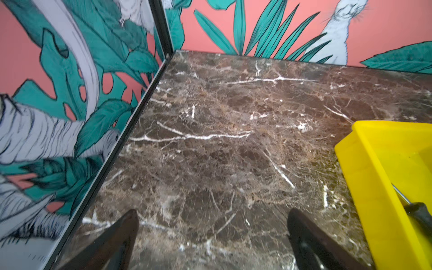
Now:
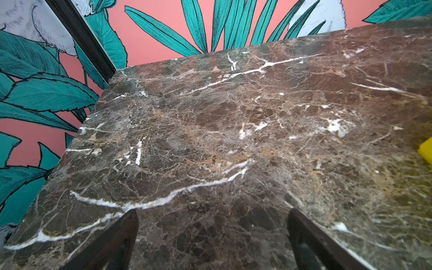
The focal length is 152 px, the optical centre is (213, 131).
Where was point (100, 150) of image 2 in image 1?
[170, 104]
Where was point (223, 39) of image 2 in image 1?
[255, 48]
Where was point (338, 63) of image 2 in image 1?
[323, 91]
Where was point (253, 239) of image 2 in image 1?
[244, 161]
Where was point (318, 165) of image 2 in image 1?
[285, 141]
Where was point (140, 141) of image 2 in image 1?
[193, 105]
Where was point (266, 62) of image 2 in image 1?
[279, 76]
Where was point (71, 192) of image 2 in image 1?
[157, 122]
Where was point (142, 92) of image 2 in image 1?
[194, 74]
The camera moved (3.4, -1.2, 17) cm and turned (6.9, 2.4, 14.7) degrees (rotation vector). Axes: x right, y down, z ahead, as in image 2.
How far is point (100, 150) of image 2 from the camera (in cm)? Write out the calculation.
In image 1: (170, 104)
Lens distortion: small
With the camera's turn undone = (170, 104) rotated by (-6.9, -2.4, -14.7) degrees = (160, 135)
Shift in x = 160 − 100 = 60 px
Pixels from centre = 160 − 213 = -53 px
Depth = (focal length × move right − pixels from centre × move ahead) / shift = (152 × 3.4 − (-53) × 17) / 60 = (516.8 − (-901)) / 60 = 1417.8 / 60 = 23.6 cm
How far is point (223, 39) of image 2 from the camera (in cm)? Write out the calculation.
In image 1: (255, 48)
Lens distortion: small, but non-square pixels can throw off triangulation
Depth by eye ≈ 36.0 cm
